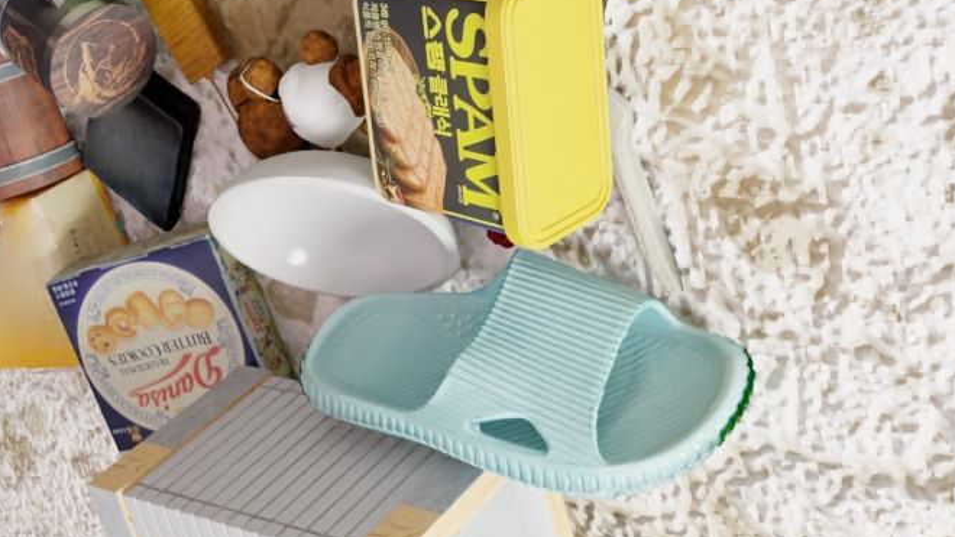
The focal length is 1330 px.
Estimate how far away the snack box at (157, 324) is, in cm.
95.5
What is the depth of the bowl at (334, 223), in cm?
78.8
